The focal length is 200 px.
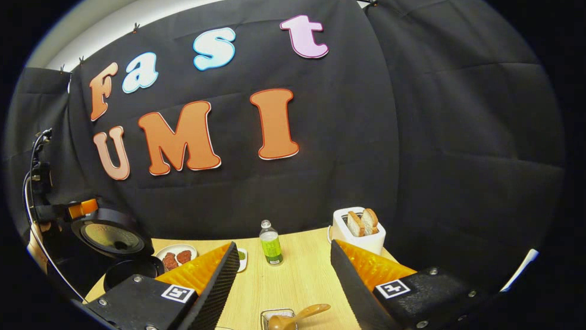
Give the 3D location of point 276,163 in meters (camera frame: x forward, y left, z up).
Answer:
(0.766, 0.064, 0.007)

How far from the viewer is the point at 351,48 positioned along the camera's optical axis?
680mm

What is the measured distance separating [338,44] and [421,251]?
1.151m

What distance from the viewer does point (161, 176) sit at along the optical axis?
0.715 m

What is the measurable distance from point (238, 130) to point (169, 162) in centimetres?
35.6

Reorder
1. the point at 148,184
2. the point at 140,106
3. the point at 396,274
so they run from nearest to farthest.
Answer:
the point at 396,274, the point at 140,106, the point at 148,184

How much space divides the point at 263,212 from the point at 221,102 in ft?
1.833

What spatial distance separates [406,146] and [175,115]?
1018mm

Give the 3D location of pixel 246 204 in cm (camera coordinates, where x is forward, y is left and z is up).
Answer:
(79.5, 20.0, -19.7)

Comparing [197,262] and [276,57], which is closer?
[197,262]

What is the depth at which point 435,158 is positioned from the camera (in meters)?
0.610

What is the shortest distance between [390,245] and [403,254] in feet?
0.366

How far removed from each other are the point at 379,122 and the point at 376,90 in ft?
0.538

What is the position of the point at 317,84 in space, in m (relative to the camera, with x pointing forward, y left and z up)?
(0.707, -0.106, 0.367)

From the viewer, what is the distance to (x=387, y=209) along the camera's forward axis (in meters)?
0.894

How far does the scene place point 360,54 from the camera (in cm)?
69.1

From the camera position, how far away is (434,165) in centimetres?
62.2

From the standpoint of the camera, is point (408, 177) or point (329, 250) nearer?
point (329, 250)

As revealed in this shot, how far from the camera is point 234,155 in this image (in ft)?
2.413

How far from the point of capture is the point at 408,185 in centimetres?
77.3

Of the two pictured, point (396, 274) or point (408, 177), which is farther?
point (408, 177)

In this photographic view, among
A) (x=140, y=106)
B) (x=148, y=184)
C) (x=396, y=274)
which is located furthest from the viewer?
(x=148, y=184)

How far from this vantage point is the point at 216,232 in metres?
0.816
